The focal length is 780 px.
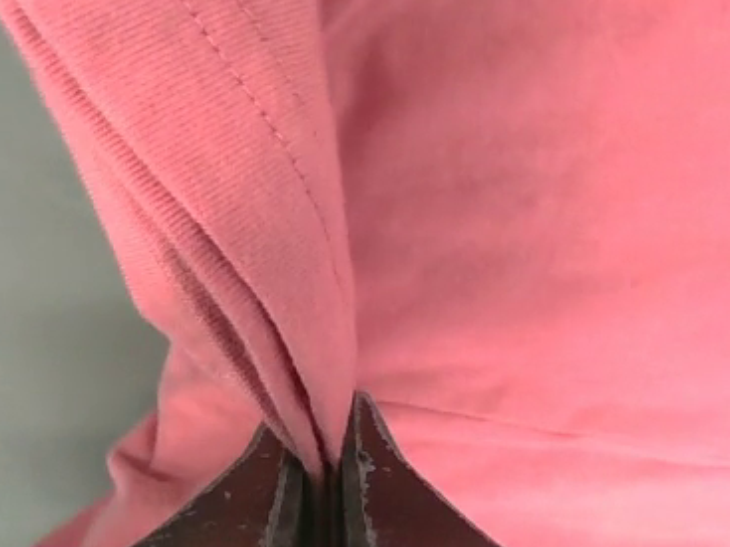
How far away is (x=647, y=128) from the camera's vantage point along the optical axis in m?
0.194

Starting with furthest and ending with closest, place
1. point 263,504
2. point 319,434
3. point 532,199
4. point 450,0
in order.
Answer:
point 532,199 → point 450,0 → point 319,434 → point 263,504

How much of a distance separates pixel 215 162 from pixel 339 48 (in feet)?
0.250

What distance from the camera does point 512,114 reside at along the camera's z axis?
0.187 meters

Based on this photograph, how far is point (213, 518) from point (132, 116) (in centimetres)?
5.0

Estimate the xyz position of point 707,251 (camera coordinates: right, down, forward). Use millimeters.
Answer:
(89, -6, 206)

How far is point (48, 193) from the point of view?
17.9 centimetres

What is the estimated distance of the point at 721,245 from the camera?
20.6 centimetres

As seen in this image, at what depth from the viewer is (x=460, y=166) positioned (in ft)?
0.622

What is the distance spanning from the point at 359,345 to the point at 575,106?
3.07 inches

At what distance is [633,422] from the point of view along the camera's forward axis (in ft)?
0.712

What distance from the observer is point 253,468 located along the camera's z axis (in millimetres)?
102

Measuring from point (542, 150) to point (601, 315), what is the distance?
0.153 feet

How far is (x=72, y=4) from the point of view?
93 mm

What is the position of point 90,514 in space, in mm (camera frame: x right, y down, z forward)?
(-74, 65, 206)

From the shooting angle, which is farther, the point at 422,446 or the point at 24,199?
the point at 422,446

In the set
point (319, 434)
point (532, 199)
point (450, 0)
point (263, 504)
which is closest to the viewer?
point (263, 504)

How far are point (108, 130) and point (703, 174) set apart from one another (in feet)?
0.512

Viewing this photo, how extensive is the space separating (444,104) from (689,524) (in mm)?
156

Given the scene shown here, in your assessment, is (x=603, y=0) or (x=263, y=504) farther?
(x=603, y=0)

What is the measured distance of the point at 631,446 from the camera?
0.221m

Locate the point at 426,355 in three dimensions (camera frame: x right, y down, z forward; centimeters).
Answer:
(1.5, 2.1, 19.7)

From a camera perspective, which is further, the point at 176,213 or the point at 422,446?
the point at 422,446
